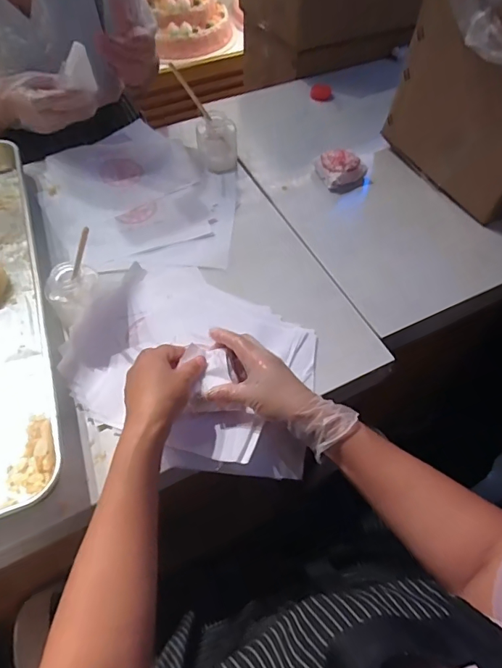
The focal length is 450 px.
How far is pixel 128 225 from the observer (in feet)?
2.20

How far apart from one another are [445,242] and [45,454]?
0.62m

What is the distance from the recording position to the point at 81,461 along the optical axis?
0.48 m

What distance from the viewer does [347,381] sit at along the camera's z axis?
21.15 inches

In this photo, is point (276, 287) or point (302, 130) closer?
point (276, 287)

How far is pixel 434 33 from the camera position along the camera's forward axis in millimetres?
597

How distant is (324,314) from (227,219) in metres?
0.22

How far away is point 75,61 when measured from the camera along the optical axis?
0.61 metres

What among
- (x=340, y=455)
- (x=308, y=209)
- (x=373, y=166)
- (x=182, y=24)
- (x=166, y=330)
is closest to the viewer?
(x=340, y=455)

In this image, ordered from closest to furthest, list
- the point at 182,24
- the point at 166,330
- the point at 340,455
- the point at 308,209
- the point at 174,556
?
the point at 340,455 < the point at 166,330 < the point at 174,556 < the point at 308,209 < the point at 182,24

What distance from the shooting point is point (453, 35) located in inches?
22.57

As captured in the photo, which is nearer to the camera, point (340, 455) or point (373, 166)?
point (340, 455)

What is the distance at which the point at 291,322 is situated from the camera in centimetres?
58.4

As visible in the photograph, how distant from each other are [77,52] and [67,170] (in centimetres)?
18.5

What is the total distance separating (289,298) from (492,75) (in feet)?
1.21

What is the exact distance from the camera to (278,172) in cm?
91.2

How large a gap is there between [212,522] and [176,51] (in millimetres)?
1541

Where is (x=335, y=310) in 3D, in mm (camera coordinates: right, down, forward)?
(111, -31, 593)

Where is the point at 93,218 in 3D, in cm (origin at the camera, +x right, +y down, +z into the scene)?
(-23.7, -17.4, 67.9)

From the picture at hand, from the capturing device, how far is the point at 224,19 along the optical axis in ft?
5.06

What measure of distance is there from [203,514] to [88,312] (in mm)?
360

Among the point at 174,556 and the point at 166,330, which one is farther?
the point at 174,556

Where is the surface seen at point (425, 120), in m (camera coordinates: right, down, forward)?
(0.267, -0.326, 0.690)
